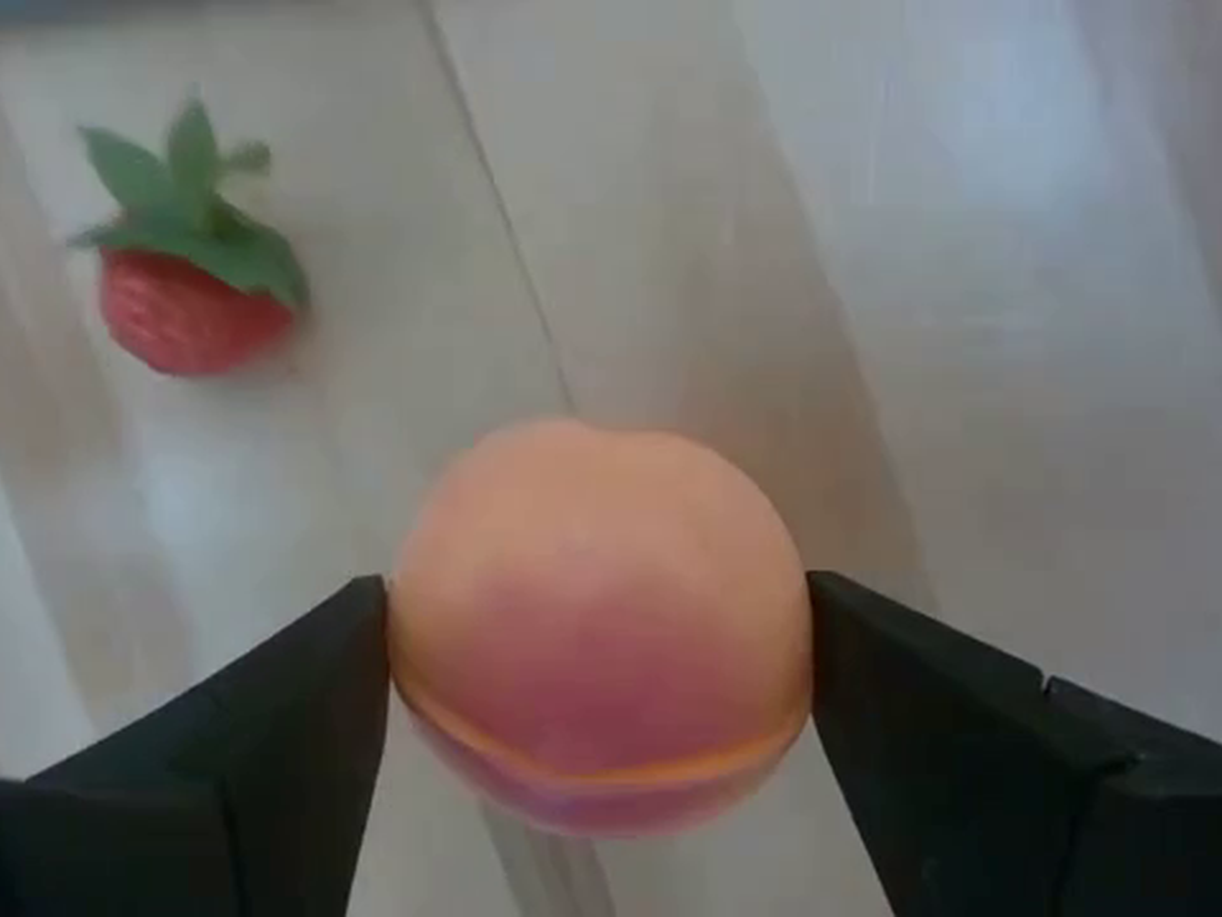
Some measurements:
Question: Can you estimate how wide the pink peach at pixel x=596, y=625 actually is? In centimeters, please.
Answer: 4.8 cm or so.

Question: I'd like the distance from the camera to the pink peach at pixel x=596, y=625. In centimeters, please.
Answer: Around 8.6 cm.

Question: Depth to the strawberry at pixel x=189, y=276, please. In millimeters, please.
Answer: Maybe 128 mm.

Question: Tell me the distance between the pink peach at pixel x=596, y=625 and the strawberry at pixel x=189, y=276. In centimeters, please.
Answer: Straight line: 8.6 cm.

